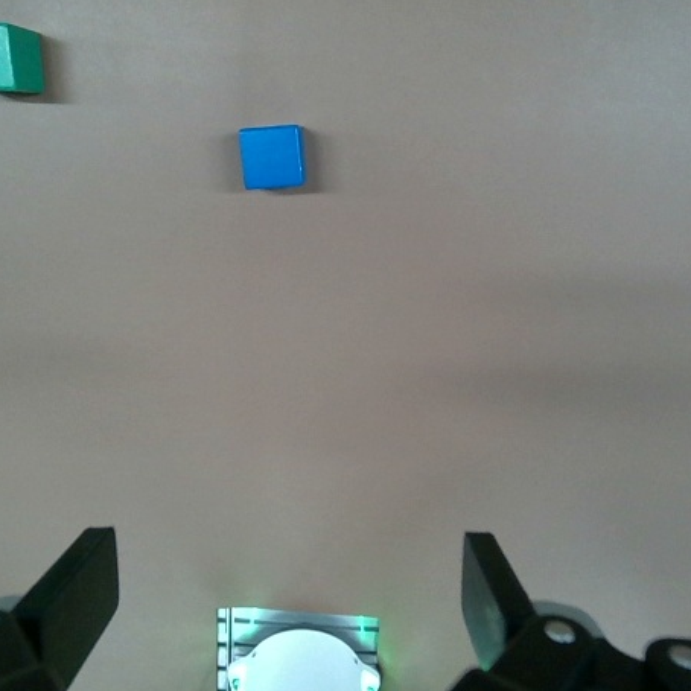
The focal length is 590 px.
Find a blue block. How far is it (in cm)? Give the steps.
Pixel: (273, 149)
Edge pixels: (270, 125), (275, 187)
Apparent size = sqrt((275 - 270)^2 + (187 - 125)^2) = 62 px
Real size ≈ 5.0 cm
Depth = focal length * real size / apparent size = 590 * 5.0 / 62 = 47.6 cm
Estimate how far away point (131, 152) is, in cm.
54.0
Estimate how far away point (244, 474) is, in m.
0.649
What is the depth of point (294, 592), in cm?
70.2
